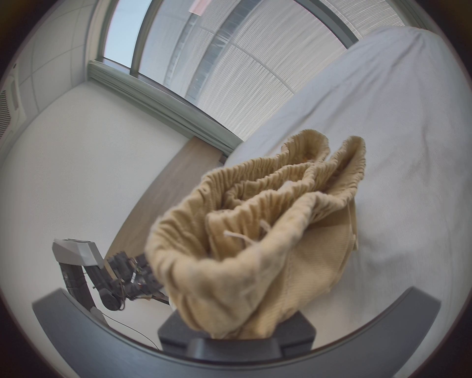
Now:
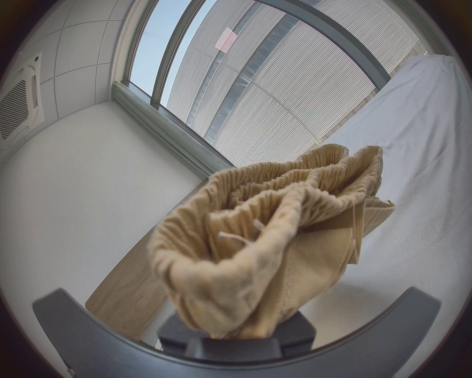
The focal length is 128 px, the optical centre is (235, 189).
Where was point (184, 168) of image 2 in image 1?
[170, 130]
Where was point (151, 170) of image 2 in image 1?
[140, 135]
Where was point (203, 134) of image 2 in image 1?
[184, 94]
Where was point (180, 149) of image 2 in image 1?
[166, 112]
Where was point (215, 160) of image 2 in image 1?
[200, 117]
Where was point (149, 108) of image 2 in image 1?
[131, 78]
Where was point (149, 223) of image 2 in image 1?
[147, 180]
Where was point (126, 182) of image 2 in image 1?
[119, 149]
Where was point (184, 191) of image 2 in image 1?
[174, 150]
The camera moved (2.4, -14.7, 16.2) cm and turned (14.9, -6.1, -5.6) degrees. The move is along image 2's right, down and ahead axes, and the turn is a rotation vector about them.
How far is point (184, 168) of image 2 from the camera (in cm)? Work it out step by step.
In image 1: (170, 130)
Lens distortion: too large to triangulate
Depth ≈ 134.0 cm
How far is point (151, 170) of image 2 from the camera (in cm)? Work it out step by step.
In image 1: (140, 135)
Lens distortion: too large to triangulate
Depth ≈ 110.9 cm
